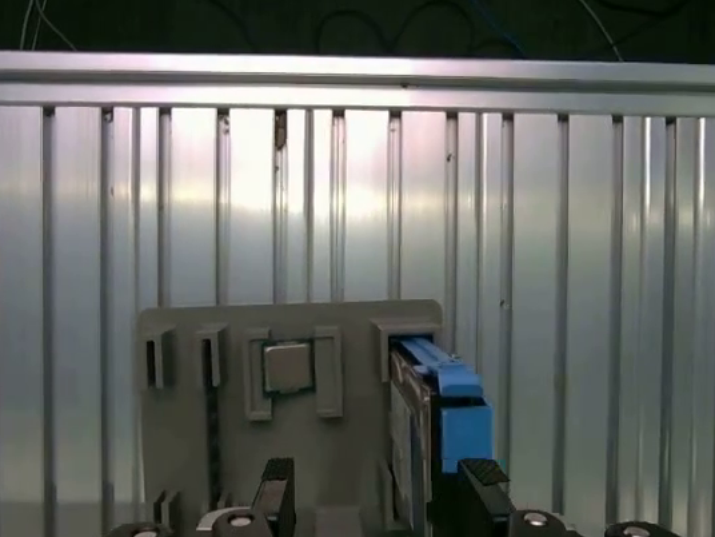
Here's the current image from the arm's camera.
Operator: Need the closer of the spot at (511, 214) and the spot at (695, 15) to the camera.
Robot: The spot at (511, 214)
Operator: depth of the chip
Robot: Approx. 35.0 cm
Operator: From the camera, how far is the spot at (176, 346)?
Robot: Approx. 35.3 cm
